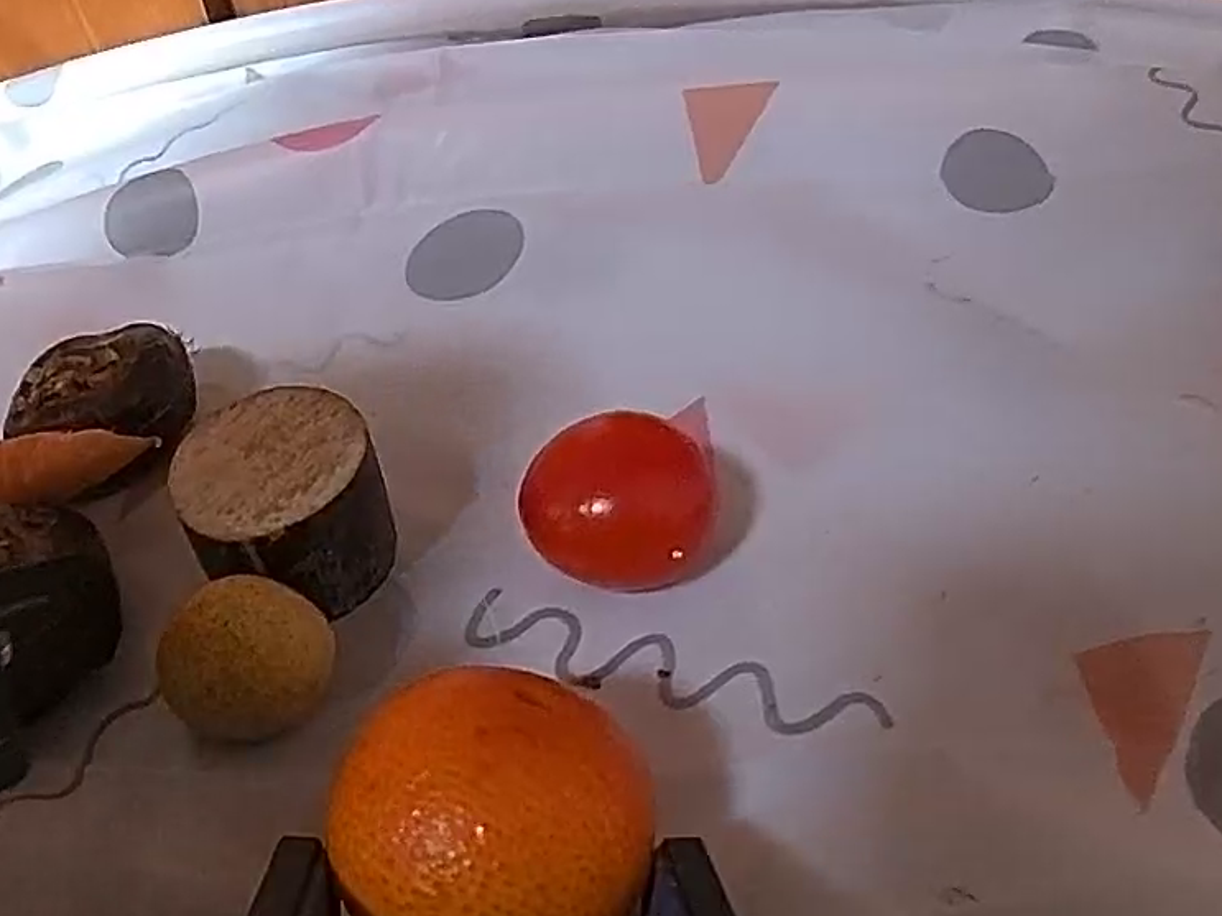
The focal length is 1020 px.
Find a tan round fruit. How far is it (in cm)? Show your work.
Pixel: (249, 653)
Edge pixels: (245, 576), (245, 742)
Apparent size = 742 - 576 = 166 px
Actual size: about 2.5 cm
Distance = focal length * actual size / apparent size = 1020 * 2.5 / 166 = 15.4 cm
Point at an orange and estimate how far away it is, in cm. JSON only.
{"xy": [487, 801], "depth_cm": 9.9}
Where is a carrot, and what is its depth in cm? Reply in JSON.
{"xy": [66, 461], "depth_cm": 17.9}
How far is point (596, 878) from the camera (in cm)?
10.0
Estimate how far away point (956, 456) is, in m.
0.17
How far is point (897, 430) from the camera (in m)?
0.17
